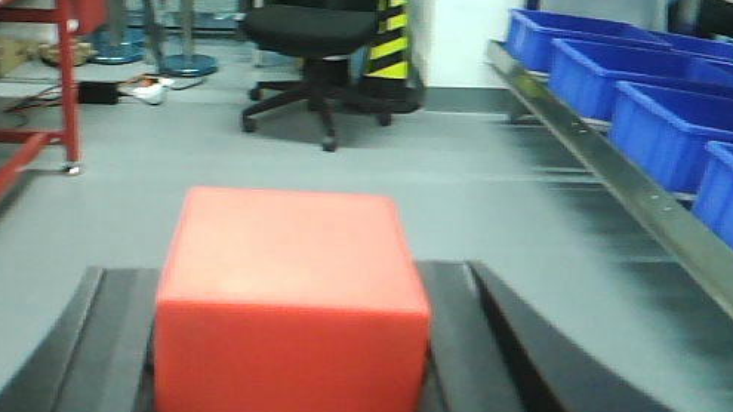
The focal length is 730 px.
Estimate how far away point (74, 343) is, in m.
0.094
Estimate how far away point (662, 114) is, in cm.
168.6
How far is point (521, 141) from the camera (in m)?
2.845
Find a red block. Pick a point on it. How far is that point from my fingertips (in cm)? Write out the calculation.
Where the fingertips would meet: pixel (278, 294), depth ≈ 12.0 cm
Red block: pixel (293, 326), depth ≈ 9.4 cm
Ahead = object depth - fingertip depth = 9.4 - 12.0 = -2.6 cm
Right of the fingertips ≈ 0.2 cm
Down from the fingertips ≈ -0.3 cm
Straight-line distance = sqrt(ahead^2 + right^2 + down^2) = sqrt((-2.6)^2 + 0.2^2 + (-0.3)^2) = 2.6 cm
